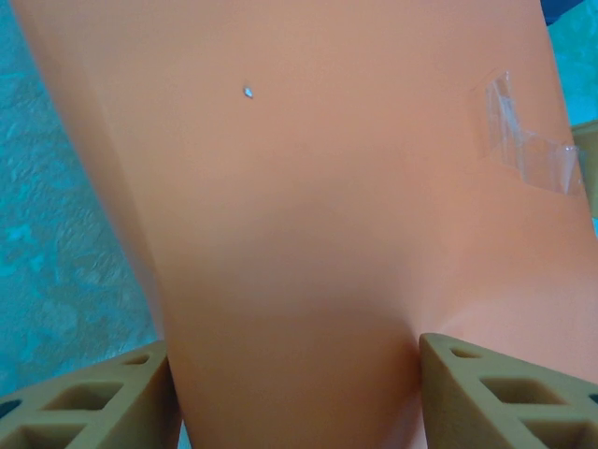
What's the camera's distance to the paper at (309, 234), in mm? Digits only. Answer: 80
What's the distance to the spot at pixel (117, 311) from the camera position, in mm? Digits only. Answer: 116
Say the depth of the spot at pixel (360, 429). (in mm) Digits only. Answer: 81
distance from camera to the spot at pixel (312, 138), in mm? Digits only. Answer: 84
